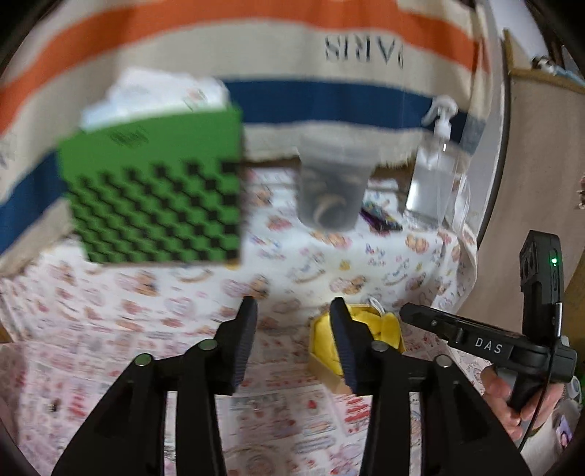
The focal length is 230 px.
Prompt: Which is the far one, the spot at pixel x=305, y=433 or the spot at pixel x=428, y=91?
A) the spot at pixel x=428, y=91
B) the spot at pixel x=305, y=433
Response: A

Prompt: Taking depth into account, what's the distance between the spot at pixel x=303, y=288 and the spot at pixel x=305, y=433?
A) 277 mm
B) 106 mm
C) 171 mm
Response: C

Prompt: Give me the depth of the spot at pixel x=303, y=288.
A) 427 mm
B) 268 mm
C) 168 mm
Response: B

